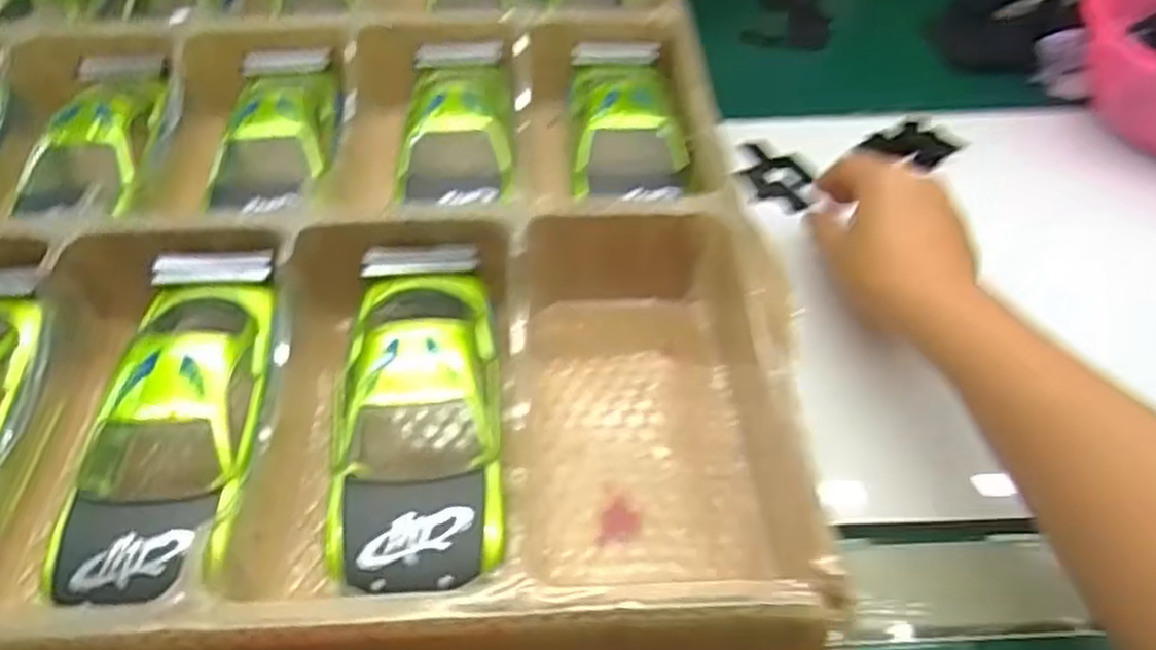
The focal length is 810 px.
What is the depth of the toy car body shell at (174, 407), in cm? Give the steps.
Edges: (240, 252), (112, 604)
Actual span ≈ 12.1 cm
Span in the image = √((240 − 112)² + (604 − 252)²) = 375 px
Distance = focal length × actual span ÷ span in the image = 810 × 12.1 ÷ 375 = 26.1 cm
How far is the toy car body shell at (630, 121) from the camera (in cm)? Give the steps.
Edges: (630, 42), (630, 198)
Actual span ≈ 7.3 cm
Span in the image = 198 − 42 = 156 px
Distance = focal length × actual span ÷ span in the image = 810 × 7.3 ÷ 156 = 37.9 cm
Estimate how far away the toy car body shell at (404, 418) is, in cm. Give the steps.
Edges: (415, 246), (415, 592)
Actual span ≈ 11.4 cm
Span in the image = 592 − 246 = 346 px
Distance = focal length × actual span ÷ span in the image = 810 × 11.4 ÷ 346 = 26.7 cm
